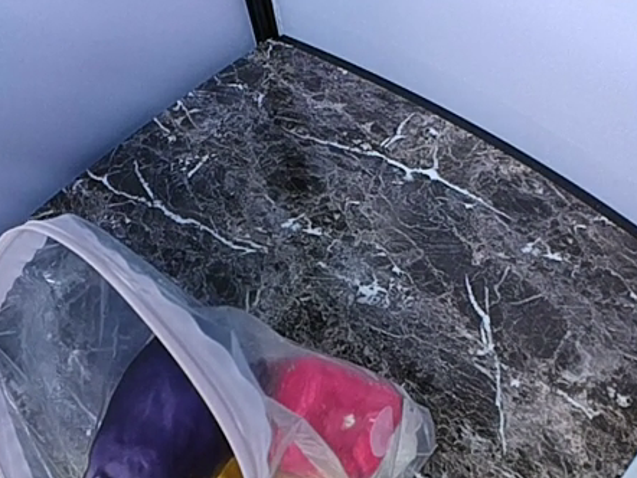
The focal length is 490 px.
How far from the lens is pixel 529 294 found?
1.462 ft

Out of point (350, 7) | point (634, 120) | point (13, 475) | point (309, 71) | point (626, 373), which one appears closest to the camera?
point (13, 475)

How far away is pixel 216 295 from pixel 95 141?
1.097 ft

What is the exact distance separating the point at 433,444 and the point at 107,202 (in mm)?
456

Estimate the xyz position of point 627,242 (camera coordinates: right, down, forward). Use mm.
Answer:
(335, 1, 464)

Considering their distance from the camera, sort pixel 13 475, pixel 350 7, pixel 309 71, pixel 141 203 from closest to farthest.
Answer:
pixel 13 475
pixel 141 203
pixel 350 7
pixel 309 71

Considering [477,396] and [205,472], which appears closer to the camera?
[205,472]

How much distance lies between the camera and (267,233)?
0.513 m

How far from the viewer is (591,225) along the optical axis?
18.95 inches

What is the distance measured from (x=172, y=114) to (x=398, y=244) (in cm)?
36.5

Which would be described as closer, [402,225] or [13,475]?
[13,475]

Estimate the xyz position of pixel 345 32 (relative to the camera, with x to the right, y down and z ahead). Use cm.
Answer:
(4.3, -28.8, 65.2)

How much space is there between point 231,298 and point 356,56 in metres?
0.400

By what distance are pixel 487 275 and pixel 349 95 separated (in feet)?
0.985

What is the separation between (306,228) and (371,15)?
0.993 ft

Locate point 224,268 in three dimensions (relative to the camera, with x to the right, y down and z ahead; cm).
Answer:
(-9.6, 3.0, 49.3)

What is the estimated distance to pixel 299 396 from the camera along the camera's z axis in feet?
0.780

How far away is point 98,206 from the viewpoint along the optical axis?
56.3 cm

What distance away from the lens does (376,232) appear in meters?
0.502

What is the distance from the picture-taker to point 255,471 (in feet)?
0.301

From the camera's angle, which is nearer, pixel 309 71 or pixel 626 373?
pixel 626 373

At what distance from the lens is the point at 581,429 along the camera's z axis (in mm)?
367

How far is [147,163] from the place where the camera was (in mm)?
594
